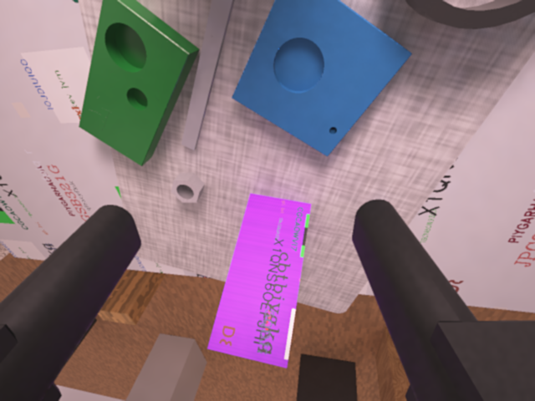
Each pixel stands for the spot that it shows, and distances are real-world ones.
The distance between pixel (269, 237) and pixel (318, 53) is 14.4 cm.
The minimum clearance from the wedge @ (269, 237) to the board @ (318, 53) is 5.6 cm.
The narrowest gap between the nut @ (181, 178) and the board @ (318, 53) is 8.8 cm.
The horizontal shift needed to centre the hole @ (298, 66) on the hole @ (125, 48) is 11.5 cm.
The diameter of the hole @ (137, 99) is 1.6 cm.
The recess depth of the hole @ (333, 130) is 0.7 cm.
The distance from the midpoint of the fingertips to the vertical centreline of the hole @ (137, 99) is 11.2 cm.
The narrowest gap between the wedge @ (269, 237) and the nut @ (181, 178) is 4.5 cm.
